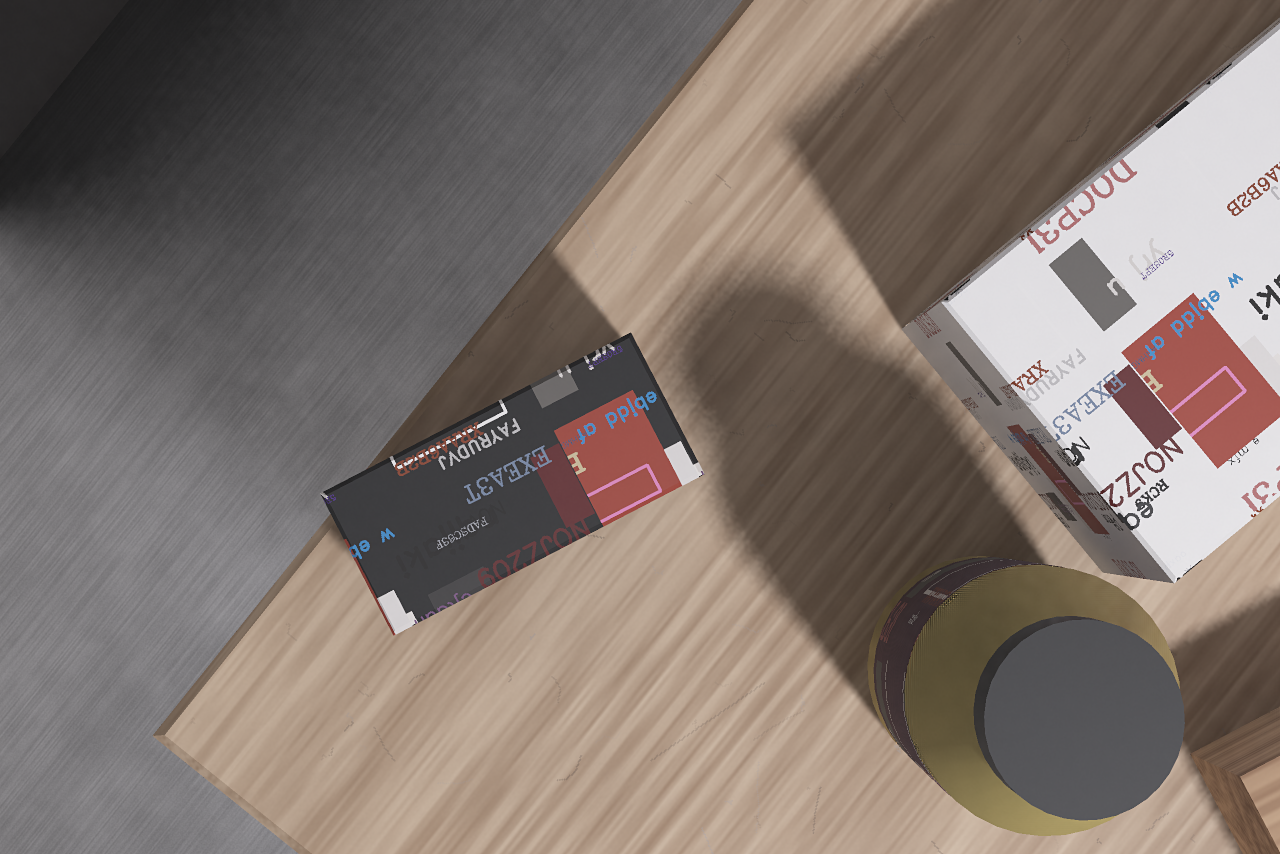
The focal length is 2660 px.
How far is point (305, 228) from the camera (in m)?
1.329
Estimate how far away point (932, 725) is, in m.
0.429
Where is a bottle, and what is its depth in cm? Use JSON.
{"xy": [1028, 692], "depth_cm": 39.8}
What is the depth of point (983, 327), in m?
0.452
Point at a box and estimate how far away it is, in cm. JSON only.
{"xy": [512, 483], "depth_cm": 46.5}
